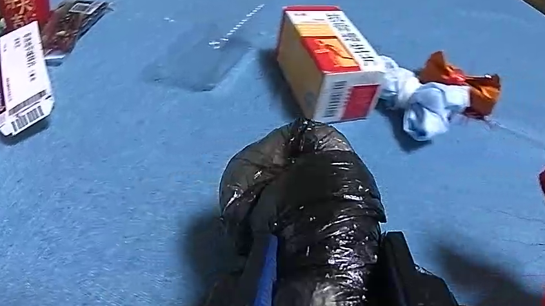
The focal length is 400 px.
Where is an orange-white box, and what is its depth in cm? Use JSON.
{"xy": [331, 68], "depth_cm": 24.1}
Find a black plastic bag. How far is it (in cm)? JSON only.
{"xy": [299, 184], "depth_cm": 12.1}
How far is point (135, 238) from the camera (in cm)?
18.8
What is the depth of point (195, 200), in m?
0.212
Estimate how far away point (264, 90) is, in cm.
28.7
